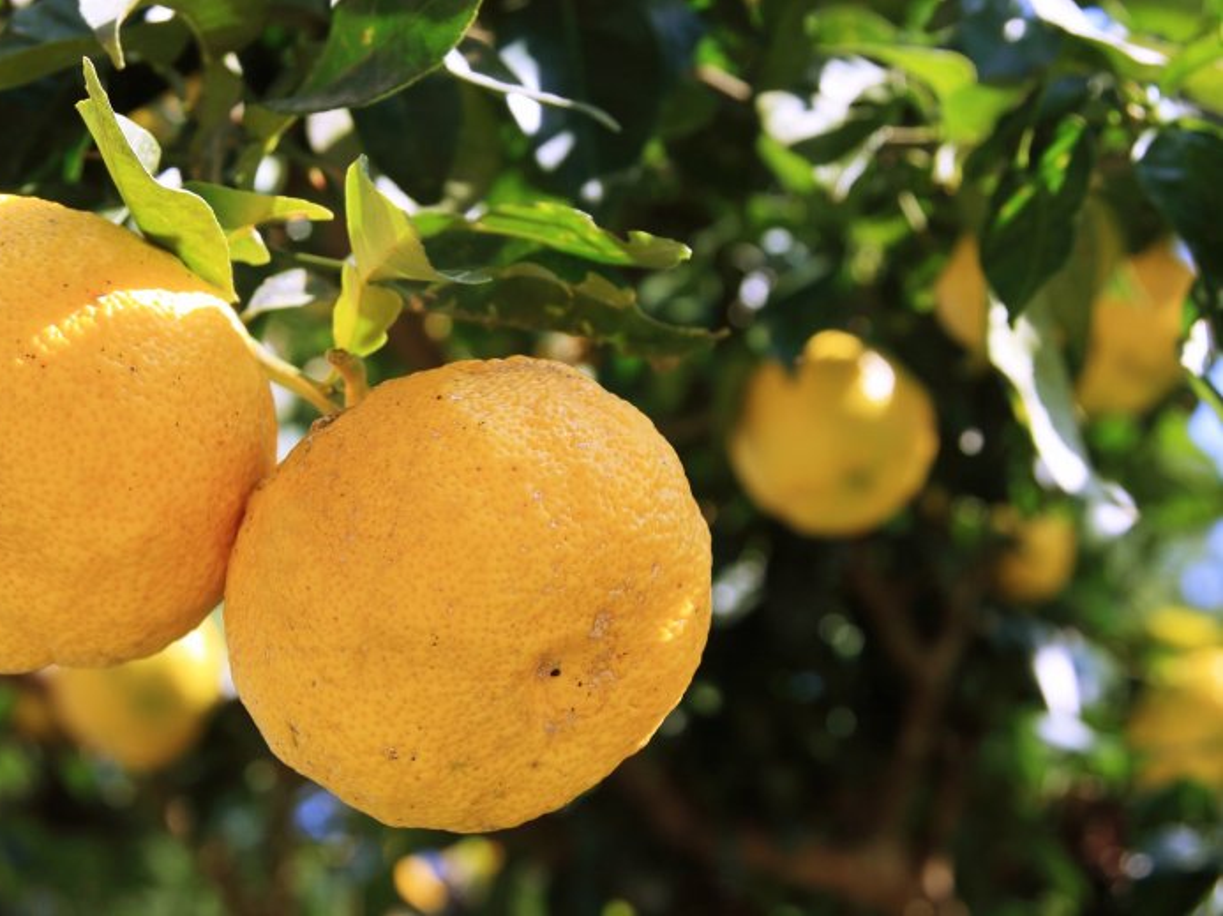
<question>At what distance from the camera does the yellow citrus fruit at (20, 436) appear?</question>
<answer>37.6 centimetres or so.</answer>
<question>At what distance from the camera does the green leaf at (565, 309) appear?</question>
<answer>44.1 centimetres, roughly.</answer>
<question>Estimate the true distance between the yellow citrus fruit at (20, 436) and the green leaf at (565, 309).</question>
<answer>Around 11.0 centimetres, point to point.</answer>
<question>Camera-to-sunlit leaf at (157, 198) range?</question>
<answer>It's 39.0 centimetres away.</answer>
